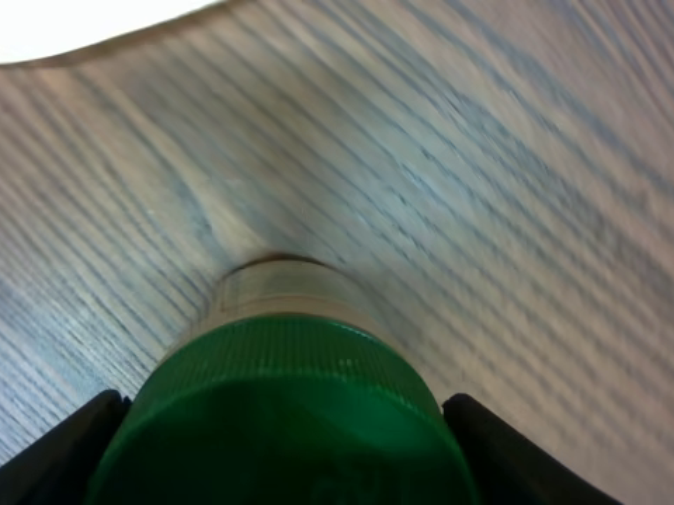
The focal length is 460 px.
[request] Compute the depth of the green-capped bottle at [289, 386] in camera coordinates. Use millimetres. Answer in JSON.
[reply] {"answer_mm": 67}
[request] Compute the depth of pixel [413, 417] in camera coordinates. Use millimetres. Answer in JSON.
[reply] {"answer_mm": 70}
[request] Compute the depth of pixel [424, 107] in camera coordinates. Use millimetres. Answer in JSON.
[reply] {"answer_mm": 146}
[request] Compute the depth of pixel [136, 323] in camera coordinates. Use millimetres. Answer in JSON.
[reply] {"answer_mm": 147}
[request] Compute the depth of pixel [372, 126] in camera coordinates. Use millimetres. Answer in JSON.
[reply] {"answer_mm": 145}
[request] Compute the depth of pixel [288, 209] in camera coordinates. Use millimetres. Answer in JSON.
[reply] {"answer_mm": 146}
